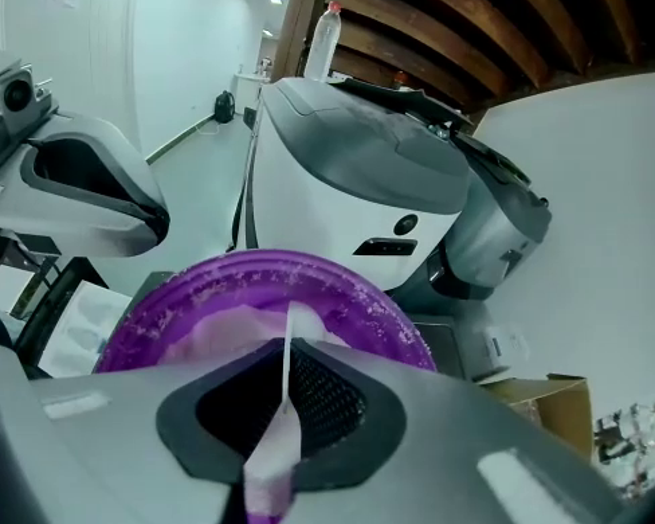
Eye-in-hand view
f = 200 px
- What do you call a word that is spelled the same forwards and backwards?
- It is called a palindrome.
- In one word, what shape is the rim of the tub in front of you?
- Round
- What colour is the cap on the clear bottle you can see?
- The cap is red.
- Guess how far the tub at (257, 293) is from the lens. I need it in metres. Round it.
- 0.14 metres
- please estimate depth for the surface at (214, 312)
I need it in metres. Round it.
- 0.13 metres
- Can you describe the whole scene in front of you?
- I see a room with pale walls and several rounded grey and white machines or casings. In front of me is a purple tub with white material in it and white specks around its rim. There is also a clear bottle on top of one of the machines, a cardboard box to the right, and wooden beams overhead.
